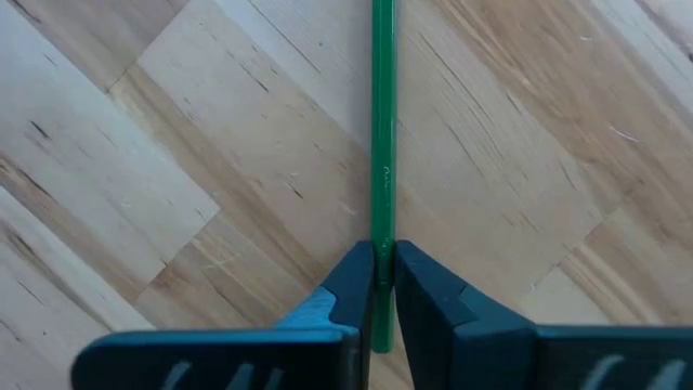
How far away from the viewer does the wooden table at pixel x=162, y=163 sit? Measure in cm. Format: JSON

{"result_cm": 10.1}

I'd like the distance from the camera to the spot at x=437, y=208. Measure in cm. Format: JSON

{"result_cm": 10.3}

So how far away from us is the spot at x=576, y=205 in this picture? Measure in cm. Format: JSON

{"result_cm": 10.3}

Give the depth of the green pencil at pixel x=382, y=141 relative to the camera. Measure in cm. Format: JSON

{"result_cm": 9.8}

